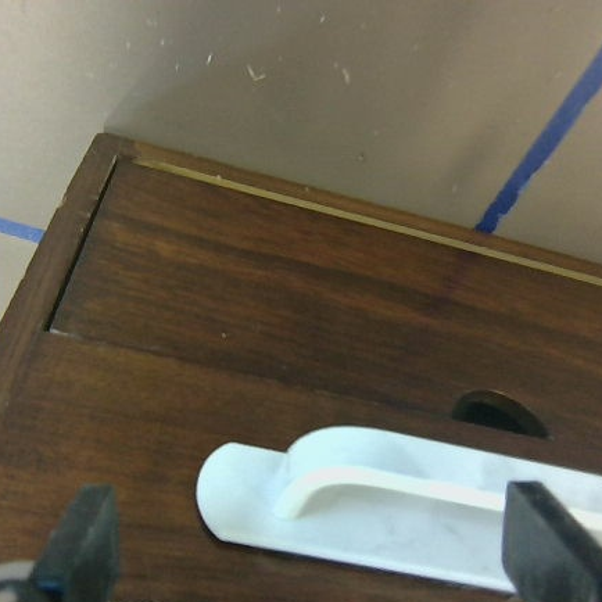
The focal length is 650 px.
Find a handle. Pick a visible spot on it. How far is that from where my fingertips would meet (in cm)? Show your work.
Where the fingertips would meet: pixel (310, 489), depth ~ 15.9 cm
Handle: pixel (419, 506), depth ~ 18.7 cm
Ahead = object depth - fingertip depth = 18.7 - 15.9 = 2.8 cm
Right of the fingertips ~ 3.4 cm
Down from the fingertips ~ 1.2 cm
Total distance = sqrt(ahead**2 + right**2 + down**2) = sqrt(2.8**2 + 3.4**2 + 1.2**2) = 4.6 cm
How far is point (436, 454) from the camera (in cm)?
18.5
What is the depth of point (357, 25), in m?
0.242
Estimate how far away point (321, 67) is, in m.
0.254
